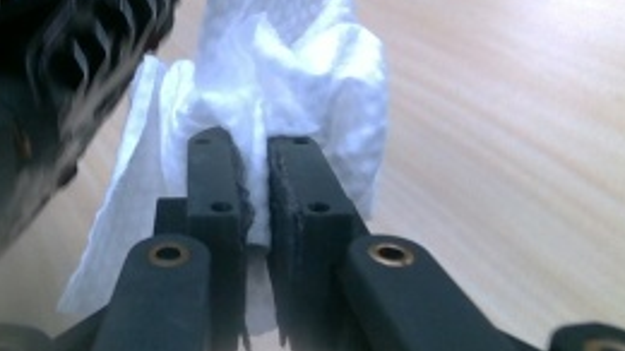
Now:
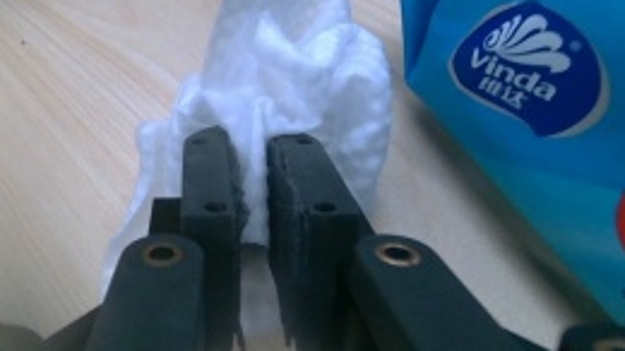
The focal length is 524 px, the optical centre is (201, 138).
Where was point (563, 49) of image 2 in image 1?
out of view
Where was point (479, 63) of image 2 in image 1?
out of view
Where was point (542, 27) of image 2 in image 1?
out of view
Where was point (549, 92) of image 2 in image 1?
out of view
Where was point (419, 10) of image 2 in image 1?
out of view
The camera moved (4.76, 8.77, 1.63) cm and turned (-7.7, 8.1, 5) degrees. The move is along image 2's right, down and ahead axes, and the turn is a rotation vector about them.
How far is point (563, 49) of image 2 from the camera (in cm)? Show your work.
Match in image 1: out of view, so can't triangulate
Estimated depth ≈ 10.0 cm
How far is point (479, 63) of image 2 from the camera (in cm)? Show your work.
Match in image 1: out of view, so can't triangulate
Estimated depth ≈ 11.9 cm
